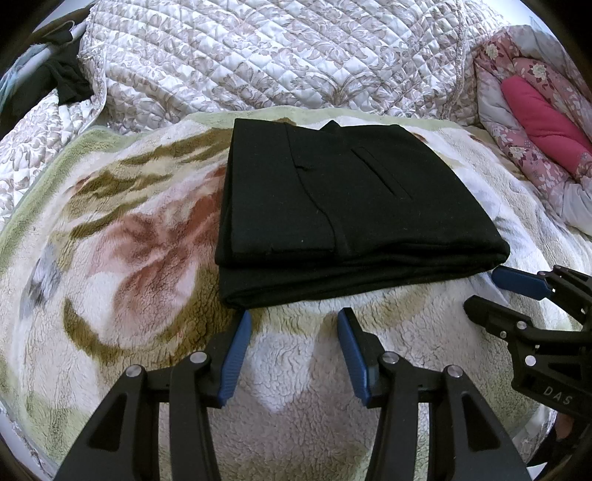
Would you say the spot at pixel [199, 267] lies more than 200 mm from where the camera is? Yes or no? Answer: No
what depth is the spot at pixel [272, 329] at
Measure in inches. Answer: About 4.5 in
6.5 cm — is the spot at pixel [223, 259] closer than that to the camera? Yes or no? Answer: No
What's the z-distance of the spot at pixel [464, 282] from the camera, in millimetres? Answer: About 128 mm
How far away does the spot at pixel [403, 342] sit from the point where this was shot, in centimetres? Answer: About 10.7 cm
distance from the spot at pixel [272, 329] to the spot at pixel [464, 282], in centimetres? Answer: About 13.5 cm
